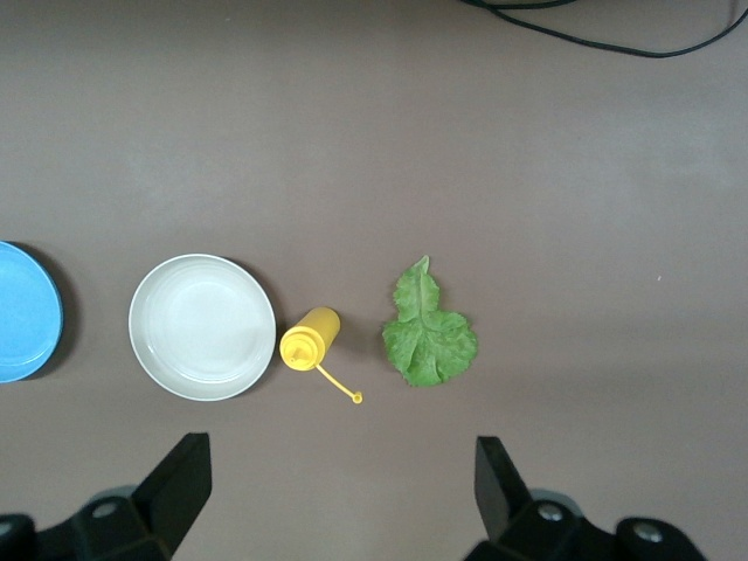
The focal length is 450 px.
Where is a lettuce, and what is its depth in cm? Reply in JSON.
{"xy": [429, 333], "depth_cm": 58.7}
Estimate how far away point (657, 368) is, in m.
0.596
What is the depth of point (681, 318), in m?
0.587
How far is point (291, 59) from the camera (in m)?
0.573
